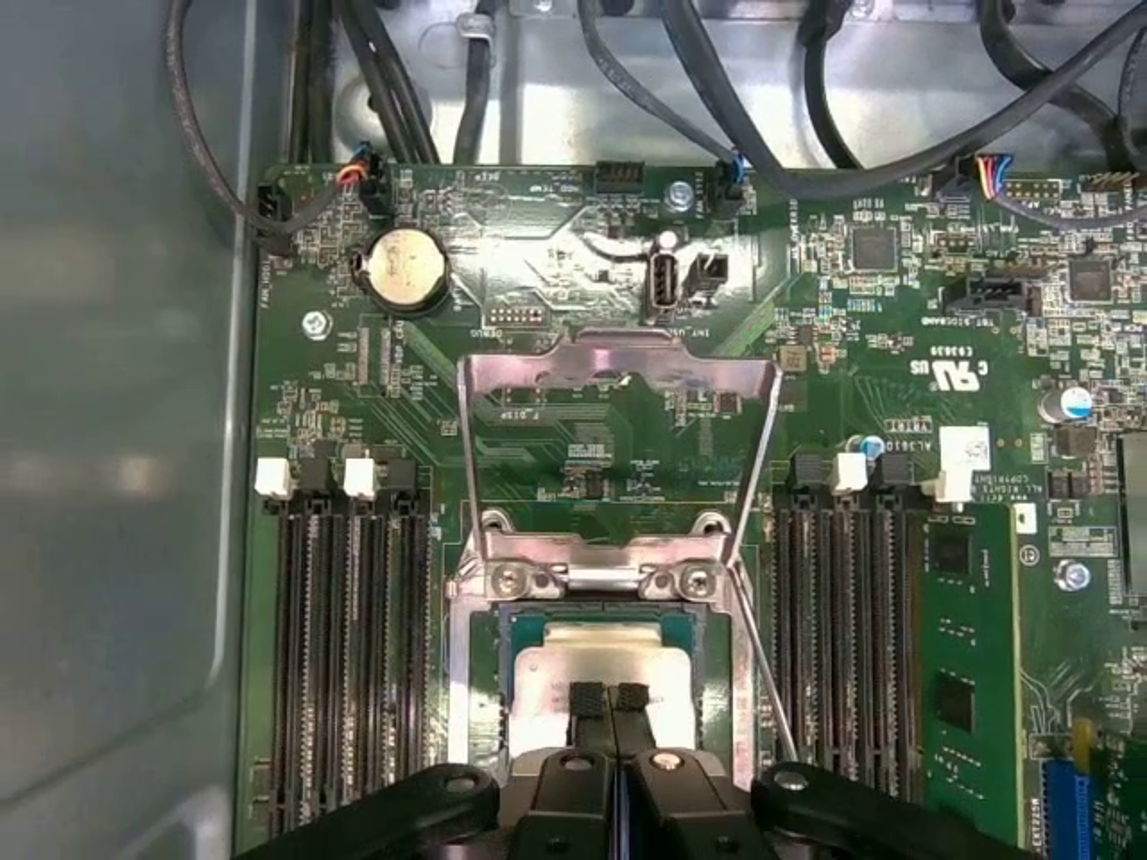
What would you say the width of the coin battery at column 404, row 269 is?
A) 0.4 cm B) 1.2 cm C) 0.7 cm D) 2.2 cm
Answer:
D) 2.2 cm
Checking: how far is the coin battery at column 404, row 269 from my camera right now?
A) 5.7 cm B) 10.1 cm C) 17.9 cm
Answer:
C) 17.9 cm
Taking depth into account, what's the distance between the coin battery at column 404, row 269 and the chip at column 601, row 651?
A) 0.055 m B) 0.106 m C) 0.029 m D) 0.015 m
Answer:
B) 0.106 m
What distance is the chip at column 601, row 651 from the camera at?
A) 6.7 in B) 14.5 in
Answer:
A) 6.7 in
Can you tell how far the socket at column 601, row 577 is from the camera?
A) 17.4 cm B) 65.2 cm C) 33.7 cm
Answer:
A) 17.4 cm
